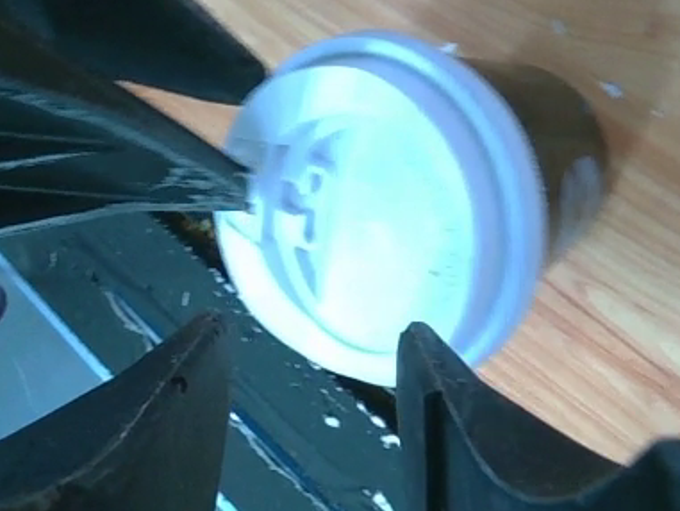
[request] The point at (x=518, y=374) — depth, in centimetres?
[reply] Relative to the camera, the point at (x=518, y=374) sits at a depth of 29 centimetres.
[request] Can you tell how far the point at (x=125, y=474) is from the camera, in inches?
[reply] In this image, the depth of the point at (x=125, y=474) is roughly 3 inches.
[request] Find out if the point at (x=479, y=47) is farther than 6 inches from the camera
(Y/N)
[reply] Y
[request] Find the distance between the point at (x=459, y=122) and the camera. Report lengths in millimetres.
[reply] The point at (x=459, y=122) is at a depth of 159 millimetres.
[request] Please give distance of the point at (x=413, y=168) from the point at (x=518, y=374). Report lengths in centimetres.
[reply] The distance of the point at (x=413, y=168) from the point at (x=518, y=374) is about 15 centimetres.
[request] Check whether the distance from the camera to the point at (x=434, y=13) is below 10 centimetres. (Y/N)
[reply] N
